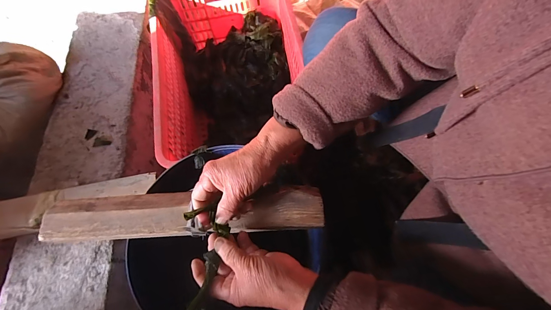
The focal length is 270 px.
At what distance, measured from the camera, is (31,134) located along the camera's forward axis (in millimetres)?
631

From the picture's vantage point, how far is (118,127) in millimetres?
623

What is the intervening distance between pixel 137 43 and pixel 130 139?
0.908 feet

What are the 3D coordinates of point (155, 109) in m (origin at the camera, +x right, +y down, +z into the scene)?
(-0.246, -0.093, 0.564)

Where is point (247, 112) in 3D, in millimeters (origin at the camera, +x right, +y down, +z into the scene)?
(-80, -121, 783)

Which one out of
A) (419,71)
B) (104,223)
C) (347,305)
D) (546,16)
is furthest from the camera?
(104,223)

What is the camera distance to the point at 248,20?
30.21 inches

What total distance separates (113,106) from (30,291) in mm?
399

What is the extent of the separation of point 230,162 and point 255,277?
0.131 metres

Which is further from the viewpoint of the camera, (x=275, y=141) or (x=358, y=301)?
(x=275, y=141)

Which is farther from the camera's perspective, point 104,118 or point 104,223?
point 104,118

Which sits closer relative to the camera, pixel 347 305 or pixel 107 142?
pixel 347 305

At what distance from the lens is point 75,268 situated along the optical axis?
0.512 meters

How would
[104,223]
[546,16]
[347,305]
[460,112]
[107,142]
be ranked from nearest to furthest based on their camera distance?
[546,16] < [460,112] < [347,305] < [104,223] < [107,142]

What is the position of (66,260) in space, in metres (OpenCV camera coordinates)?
(-0.396, 0.199, 0.519)

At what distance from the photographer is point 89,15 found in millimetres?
775

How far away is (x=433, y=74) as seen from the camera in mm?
324

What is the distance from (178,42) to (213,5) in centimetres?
14.2

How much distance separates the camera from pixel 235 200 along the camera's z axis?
0.321 meters

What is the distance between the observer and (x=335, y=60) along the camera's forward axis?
315 mm

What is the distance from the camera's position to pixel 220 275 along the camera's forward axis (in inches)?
13.25

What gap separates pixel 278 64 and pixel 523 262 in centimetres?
67.6

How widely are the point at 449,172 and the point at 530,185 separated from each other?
0.225 feet
